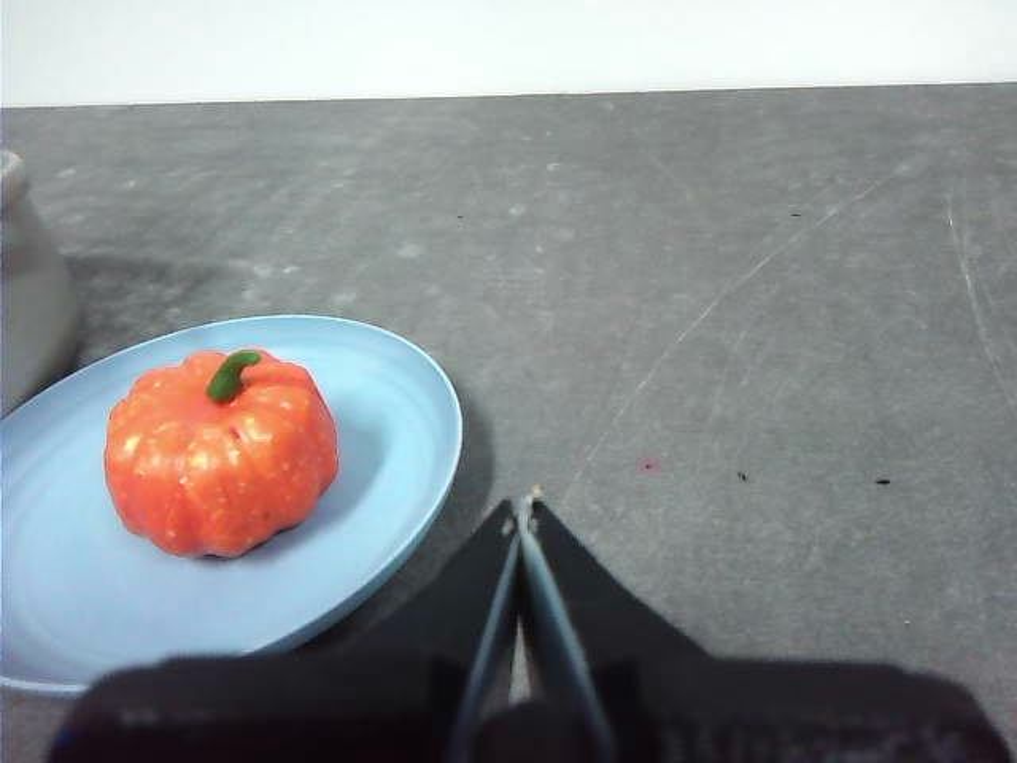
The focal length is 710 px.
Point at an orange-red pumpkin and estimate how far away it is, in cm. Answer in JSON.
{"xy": [220, 453], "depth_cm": 23.7}
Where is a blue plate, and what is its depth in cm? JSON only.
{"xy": [399, 414], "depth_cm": 32.4}
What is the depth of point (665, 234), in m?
0.46
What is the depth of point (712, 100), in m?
0.67
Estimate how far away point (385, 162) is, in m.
0.59
